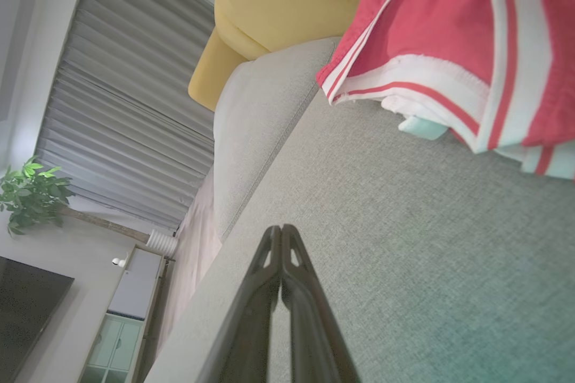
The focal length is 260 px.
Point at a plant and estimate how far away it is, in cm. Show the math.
Location: (30, 194)
Edges: (18, 234), (44, 169)
Size in pixels = sqrt((44 - 18)**2 + (234 - 169)**2) = 70 px
True size ~ 73.7 cm
Distance from the camera = focal length * true size / size in pixels = 260 * 73.7 / 70 = 273.7 cm
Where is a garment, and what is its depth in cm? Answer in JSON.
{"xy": [448, 42], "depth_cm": 11.9}
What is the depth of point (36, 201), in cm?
270.3
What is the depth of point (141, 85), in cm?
309.1
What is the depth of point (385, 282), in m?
0.146
